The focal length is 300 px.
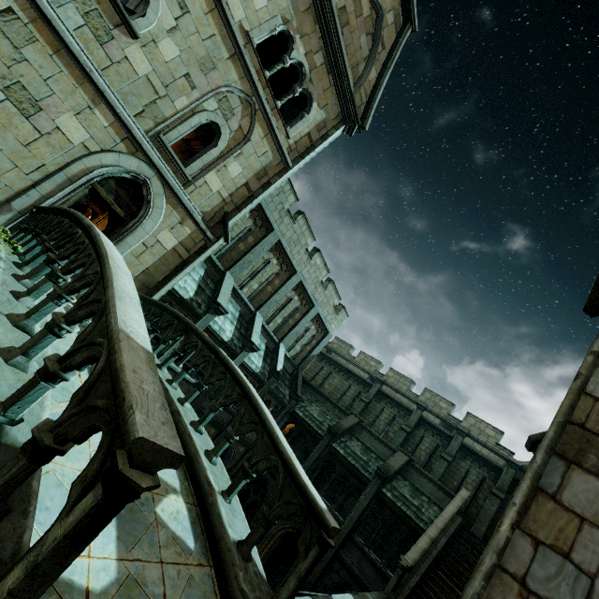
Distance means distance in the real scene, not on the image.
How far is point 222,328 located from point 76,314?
38.9 ft

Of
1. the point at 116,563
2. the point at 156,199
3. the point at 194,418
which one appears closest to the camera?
the point at 116,563

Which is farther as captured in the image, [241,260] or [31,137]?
[241,260]

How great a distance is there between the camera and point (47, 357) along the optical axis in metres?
2.28

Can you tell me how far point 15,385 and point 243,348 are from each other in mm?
13265

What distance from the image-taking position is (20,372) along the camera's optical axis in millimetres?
2648

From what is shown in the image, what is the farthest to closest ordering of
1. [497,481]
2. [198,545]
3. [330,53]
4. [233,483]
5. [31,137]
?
[497,481], [330,53], [31,137], [233,483], [198,545]

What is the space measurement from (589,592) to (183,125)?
12.1m

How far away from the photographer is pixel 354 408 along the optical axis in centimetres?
2267

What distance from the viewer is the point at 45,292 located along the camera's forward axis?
3.73 meters

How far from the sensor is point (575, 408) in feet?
10.3

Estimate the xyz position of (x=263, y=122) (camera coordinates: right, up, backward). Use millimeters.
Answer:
(-1334, 6565, -11086)

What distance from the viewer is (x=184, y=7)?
8.45 meters

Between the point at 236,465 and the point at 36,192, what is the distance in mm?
17051

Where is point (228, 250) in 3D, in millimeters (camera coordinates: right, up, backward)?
(-3476, 2417, -14734)

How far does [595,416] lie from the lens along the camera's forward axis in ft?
9.93

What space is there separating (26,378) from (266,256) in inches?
554

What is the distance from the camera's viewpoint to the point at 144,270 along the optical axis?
32.5ft

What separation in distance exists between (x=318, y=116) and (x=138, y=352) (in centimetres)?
1335

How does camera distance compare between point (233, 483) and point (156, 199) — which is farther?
point (156, 199)

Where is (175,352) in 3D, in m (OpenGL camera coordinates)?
(-2.78, -1.18, -6.71)

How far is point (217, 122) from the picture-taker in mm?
10086

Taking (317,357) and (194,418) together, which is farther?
(317,357)
